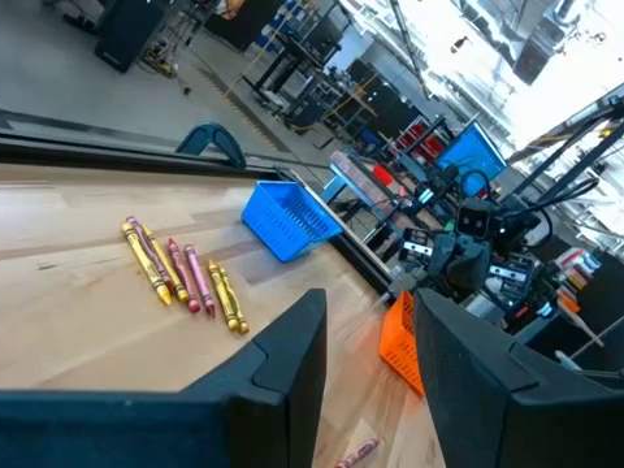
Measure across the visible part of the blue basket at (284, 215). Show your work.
Physical size ~ 10.9 cm
Opposite edges: (256, 188), (315, 246)
Size in the image = sqrt((315 - 256)**2 + (246 - 188)**2) = 83 px
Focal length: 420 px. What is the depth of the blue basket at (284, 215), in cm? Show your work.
Depth = focal length * physical size / size in the image = 420 * 10.9 / 83 = 55.2 cm
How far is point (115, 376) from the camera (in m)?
0.267
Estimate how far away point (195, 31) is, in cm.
462.8
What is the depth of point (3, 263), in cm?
26.9
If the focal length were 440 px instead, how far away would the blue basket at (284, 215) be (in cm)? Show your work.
Depth = focal length * physical size / size in the image = 440 * 10.9 / 83 = 57.8 cm
